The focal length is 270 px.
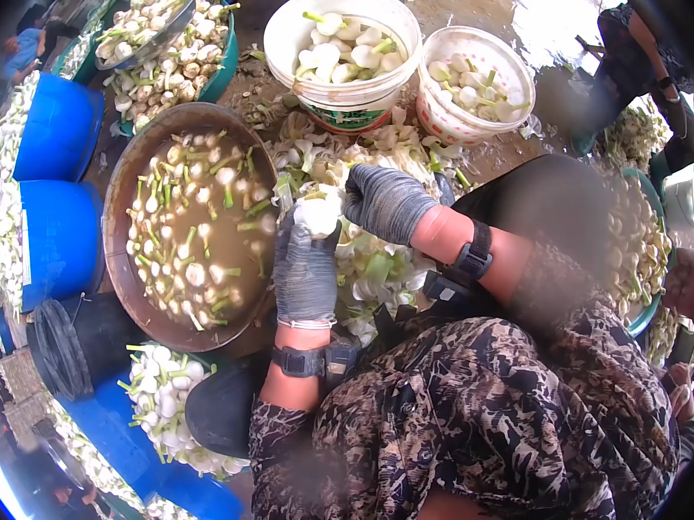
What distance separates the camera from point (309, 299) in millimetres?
294

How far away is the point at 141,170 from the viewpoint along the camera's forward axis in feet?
1.966

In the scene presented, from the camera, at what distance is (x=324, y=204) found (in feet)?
1.003

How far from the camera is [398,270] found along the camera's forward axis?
55.8 centimetres

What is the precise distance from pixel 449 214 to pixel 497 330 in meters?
0.133

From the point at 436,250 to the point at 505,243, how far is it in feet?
0.264

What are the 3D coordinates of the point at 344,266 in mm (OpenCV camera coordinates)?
(-5, 14, 562)

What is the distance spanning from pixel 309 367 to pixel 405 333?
0.447 ft

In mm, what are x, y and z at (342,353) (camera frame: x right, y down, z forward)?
(-4, 106, 291)

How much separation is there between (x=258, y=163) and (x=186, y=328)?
19.74 inches

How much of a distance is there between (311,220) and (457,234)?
0.158m

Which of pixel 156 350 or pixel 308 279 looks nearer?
pixel 308 279

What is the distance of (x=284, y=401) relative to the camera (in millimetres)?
289

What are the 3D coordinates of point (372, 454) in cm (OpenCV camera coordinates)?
(2.5, 16.9, 18.6)

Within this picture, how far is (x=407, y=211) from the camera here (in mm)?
275

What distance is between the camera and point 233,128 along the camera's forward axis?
1.811ft

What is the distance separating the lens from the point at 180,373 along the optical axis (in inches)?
22.73

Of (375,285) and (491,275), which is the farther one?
(375,285)

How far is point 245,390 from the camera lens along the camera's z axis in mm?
345

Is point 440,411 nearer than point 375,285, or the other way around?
point 440,411

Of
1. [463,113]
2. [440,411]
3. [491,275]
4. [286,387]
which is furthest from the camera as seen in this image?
[463,113]

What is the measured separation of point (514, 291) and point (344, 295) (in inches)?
15.74

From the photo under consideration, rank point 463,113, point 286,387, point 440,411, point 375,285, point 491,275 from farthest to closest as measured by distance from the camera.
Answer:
point 375,285, point 463,113, point 286,387, point 491,275, point 440,411
